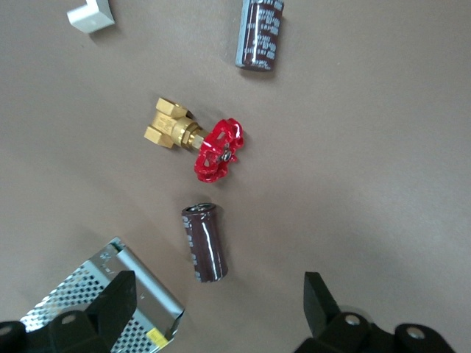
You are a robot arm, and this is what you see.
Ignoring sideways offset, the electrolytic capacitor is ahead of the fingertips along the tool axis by 3 inches.
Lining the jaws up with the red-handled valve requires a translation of 1 inch to the left and 3 inches up.
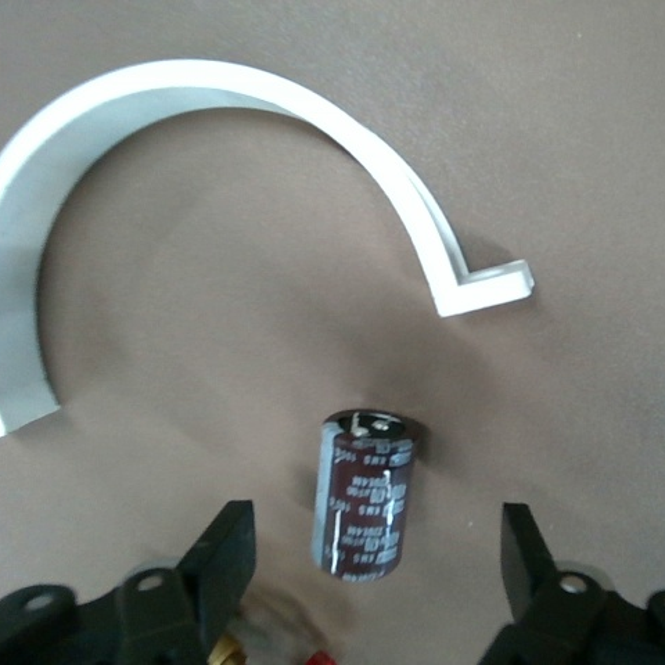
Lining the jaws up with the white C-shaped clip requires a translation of 2 inches to the left and 5 inches up.
